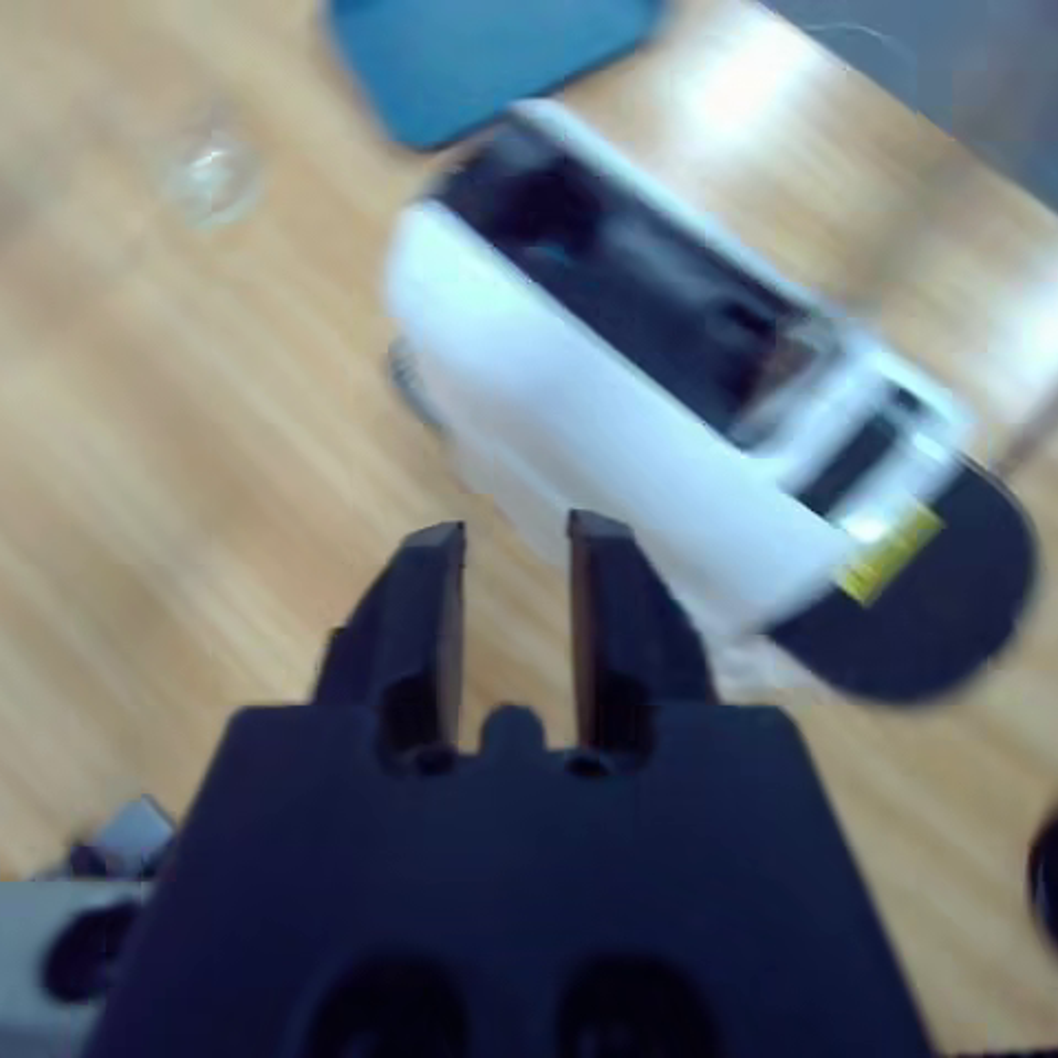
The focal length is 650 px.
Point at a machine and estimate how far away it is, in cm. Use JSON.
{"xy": [671, 397], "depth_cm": 20.7}
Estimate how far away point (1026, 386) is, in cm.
42.5
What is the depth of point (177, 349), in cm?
45.8
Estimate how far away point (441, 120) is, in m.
0.48
